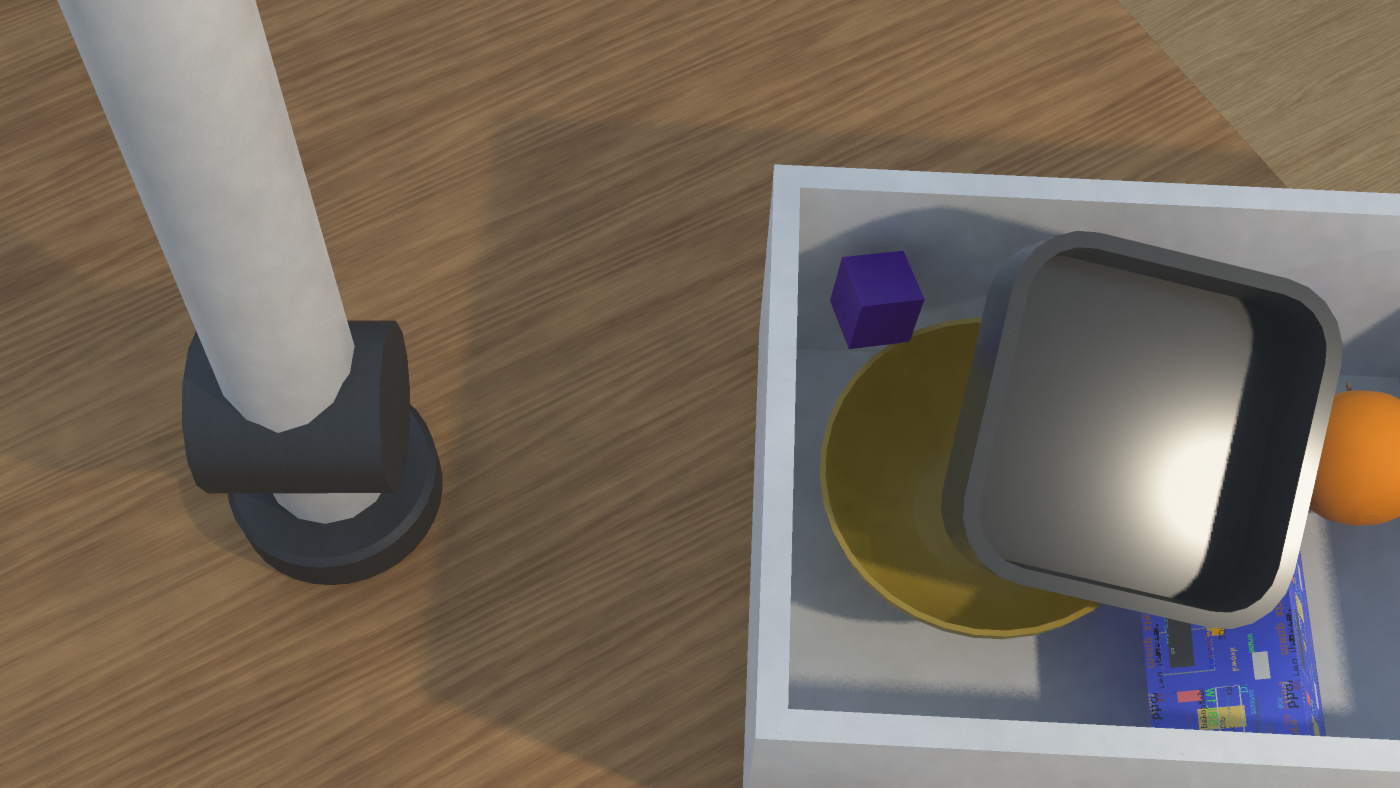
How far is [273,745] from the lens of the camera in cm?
83.1

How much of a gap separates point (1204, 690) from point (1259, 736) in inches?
3.88

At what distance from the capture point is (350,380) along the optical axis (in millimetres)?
762

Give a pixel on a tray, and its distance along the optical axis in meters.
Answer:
(1142, 428), 0.772 meters

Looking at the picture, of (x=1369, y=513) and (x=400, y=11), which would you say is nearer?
(x=1369, y=513)

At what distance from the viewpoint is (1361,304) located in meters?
0.869

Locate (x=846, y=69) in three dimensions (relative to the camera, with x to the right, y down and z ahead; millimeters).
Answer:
(99, -218, 1048)

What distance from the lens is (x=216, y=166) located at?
61.1 cm

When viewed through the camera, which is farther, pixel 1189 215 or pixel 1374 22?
pixel 1374 22

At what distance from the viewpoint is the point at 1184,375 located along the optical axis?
774 mm

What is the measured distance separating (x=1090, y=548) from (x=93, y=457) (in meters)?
0.565

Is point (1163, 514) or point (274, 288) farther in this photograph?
point (1163, 514)

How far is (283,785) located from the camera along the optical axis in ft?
2.693

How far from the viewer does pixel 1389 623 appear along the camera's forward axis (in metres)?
0.867

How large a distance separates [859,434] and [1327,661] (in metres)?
0.286

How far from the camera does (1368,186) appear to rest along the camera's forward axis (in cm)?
193.6

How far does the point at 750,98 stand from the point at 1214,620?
0.478 metres

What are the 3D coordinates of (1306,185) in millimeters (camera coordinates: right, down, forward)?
(754, -259, 1935)
